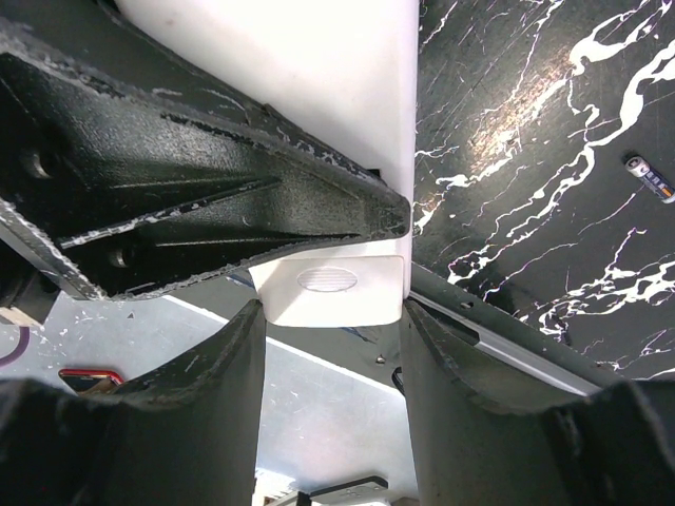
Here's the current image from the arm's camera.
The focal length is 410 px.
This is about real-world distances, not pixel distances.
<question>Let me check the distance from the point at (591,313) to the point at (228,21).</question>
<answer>38.7 centimetres</answer>
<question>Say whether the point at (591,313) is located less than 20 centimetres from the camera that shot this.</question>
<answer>no</answer>
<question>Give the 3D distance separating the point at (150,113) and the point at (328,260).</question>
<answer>6.4 centimetres</answer>
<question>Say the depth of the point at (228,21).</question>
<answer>7.2 centimetres</answer>
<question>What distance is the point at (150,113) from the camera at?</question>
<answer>7.9 centimetres</answer>
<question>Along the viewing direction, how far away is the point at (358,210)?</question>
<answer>10.0 centimetres</answer>
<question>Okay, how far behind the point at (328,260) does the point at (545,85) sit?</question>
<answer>11.0 centimetres</answer>
